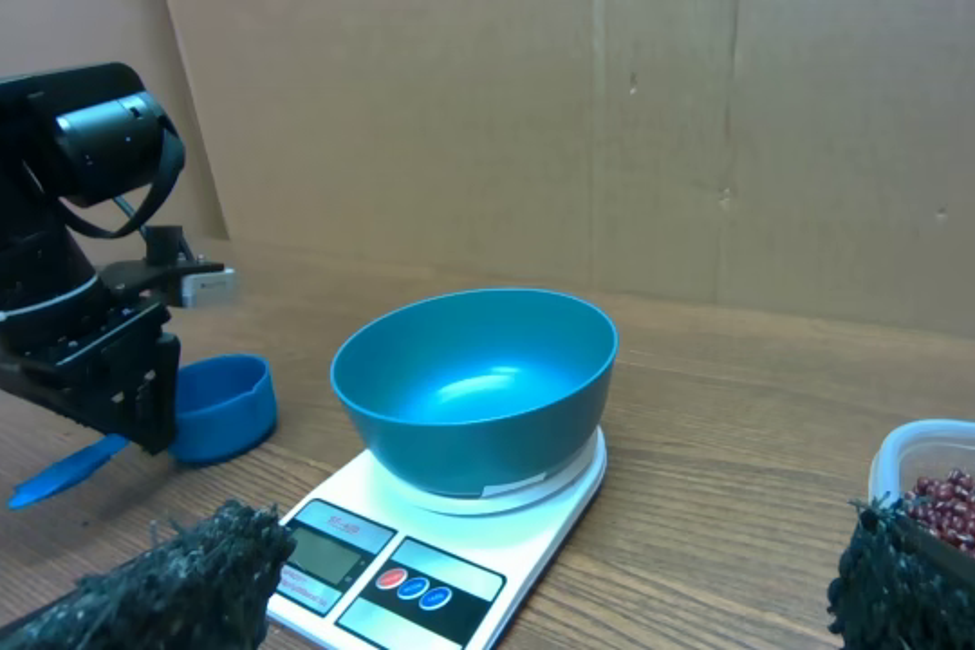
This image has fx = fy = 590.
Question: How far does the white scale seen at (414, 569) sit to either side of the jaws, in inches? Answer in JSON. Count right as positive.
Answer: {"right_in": -3.1}

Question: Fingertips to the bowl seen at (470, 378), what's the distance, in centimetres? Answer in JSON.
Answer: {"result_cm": 33.4}

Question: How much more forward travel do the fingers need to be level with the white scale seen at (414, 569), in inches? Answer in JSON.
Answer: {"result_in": 5.9}

